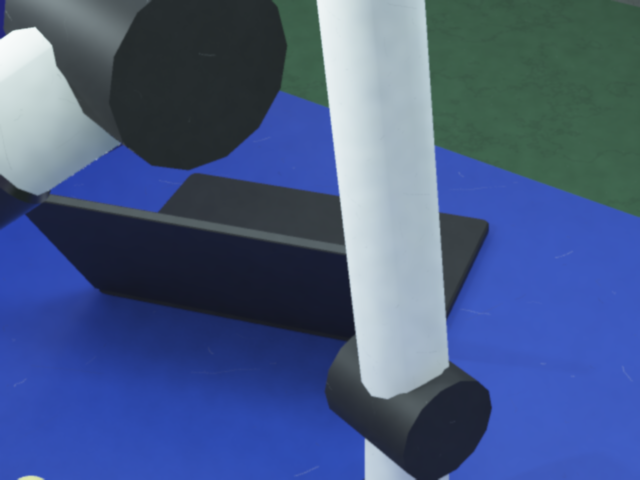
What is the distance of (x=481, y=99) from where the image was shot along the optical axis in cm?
337.7

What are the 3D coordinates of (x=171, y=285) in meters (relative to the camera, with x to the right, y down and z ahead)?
(-0.130, 0.040, 1.215)

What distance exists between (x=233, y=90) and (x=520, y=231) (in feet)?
2.88

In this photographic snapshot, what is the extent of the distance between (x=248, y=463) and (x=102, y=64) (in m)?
0.65

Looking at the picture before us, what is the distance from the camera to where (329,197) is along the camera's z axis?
1406 millimetres

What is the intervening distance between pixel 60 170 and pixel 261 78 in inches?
3.43

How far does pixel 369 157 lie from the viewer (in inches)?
30.93

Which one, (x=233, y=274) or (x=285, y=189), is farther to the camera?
(x=285, y=189)

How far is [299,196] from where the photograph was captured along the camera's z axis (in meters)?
1.41

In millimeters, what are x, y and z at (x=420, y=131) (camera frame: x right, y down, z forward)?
(57, -62, 785)

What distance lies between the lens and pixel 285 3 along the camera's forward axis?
390.7 cm

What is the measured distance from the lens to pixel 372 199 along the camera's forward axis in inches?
31.61

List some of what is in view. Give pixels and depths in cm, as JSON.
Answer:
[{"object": "laptop", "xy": [235, 255], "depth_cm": 109.5}]

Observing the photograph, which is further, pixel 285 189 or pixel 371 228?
pixel 285 189

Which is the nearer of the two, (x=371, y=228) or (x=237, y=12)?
(x=237, y=12)

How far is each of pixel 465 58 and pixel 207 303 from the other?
2.44m

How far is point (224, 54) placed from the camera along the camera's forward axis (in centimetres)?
50.8

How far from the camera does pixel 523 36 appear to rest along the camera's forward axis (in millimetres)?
3679
